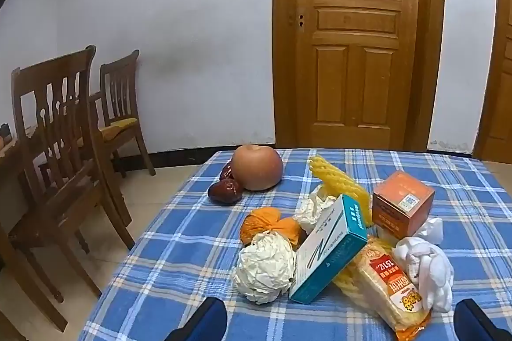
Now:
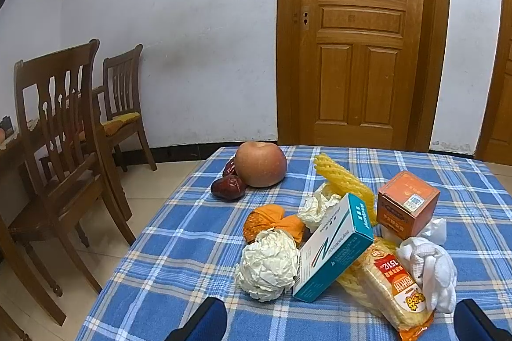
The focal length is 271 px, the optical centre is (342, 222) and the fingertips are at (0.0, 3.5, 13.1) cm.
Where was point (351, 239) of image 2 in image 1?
[345, 240]
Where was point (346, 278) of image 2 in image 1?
[342, 278]
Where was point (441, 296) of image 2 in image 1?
[438, 295]
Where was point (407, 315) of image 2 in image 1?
[403, 315]
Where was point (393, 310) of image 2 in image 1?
[389, 310]
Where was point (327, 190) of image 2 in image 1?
[322, 191]
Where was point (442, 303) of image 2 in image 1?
[438, 302]
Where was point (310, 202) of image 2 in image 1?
[306, 204]
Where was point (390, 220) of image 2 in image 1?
[385, 220]
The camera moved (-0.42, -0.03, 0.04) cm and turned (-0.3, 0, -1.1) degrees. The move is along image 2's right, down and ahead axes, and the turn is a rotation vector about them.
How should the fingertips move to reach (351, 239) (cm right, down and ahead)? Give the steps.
Match in image 1: (345, 240)
Lens distortion: small
With the camera's turn undone = (345, 240) rotated by (0.3, 0, 1.1) degrees = (345, 239)
Parallax in x = 345 - 351 = -6 px, too small to triangulate
Depth by eye ≈ 18.5 cm
Right of the camera = (x - centre x) × depth / focal length = (351 - 342) × 18.5 / 271 = 0.6 cm
Down from the camera = (y - centre y) × depth / focal length = (239 - 222) × 18.5 / 271 = 1.2 cm
From the fingertips = (right, down, depth) - fingertips = (0.6, 1.2, 18.5) - (0.0, 3.5, 13.1) = (0.6, -2.3, 5.4) cm
Between the fingers? no
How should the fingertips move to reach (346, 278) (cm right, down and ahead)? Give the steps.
Match in image 1: (342, 278)
Lens distortion: small
With the camera's turn undone = (342, 278) rotated by (0.3, 0, 1.1) degrees = (341, 277)
Parallax in x = 341 - 346 = -5 px, too small to triangulate
Depth by eye ≈ 21.5 cm
Right of the camera = (x - centre x) × depth / focal length = (346 - 342) × 21.5 / 271 = 0.3 cm
Down from the camera = (y - centre y) × depth / focal length = (278 - 222) × 21.5 / 271 = 4.4 cm
From the fingertips = (right, down, depth) - fingertips = (0.3, 4.4, 21.5) - (0.0, 3.5, 13.1) = (0.3, 0.9, 8.4) cm
Between the fingers? no
